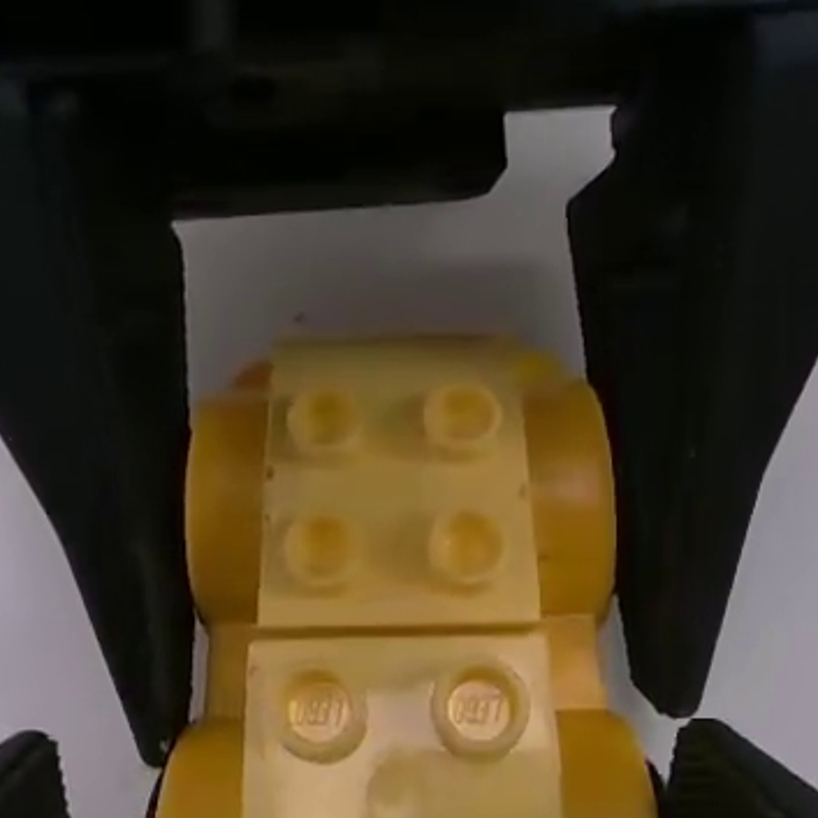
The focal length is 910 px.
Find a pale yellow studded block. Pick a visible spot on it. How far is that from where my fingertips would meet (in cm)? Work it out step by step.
Where the fingertips would meet: pixel (367, 777), depth: about 9.5 cm
Pale yellow studded block: pixel (397, 515), depth: about 10.5 cm
Ahead = object depth - fingertip depth = 10.5 - 9.5 = 1.0 cm
Right of the fingertips: about 0.4 cm
Down from the fingertips: about -2.7 cm
Total distance = sqrt(ahead^2 + right^2 + down^2) = sqrt(1.0^2 + 0.4^2 + (-2.7)^2) = 2.9 cm
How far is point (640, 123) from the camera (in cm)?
11.2
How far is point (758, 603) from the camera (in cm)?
13.7
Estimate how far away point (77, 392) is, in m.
0.092
